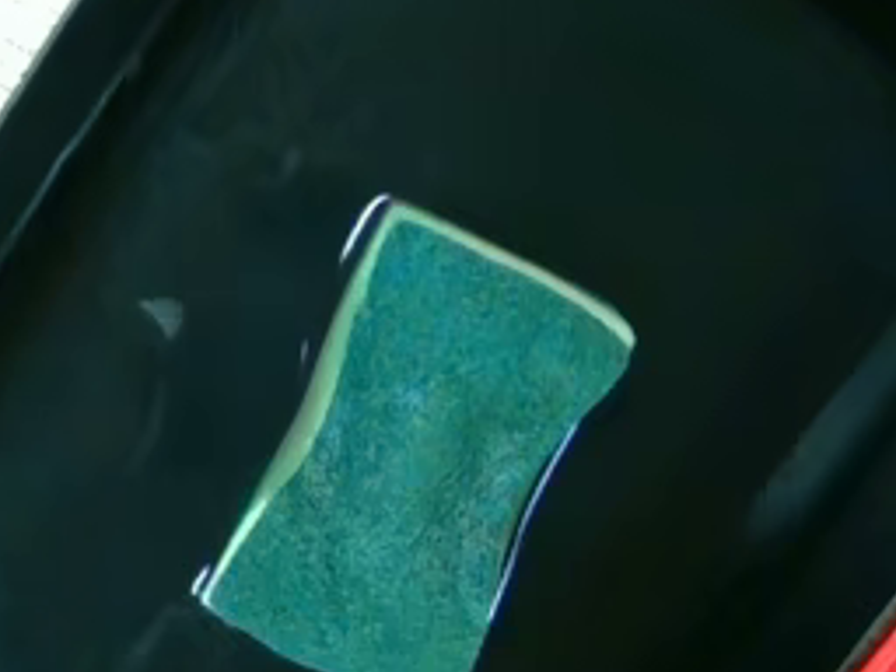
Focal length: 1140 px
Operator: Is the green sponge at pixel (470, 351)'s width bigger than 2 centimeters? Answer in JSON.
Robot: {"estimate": true}
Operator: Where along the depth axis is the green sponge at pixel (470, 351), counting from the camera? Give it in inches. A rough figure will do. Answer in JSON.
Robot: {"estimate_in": 8}
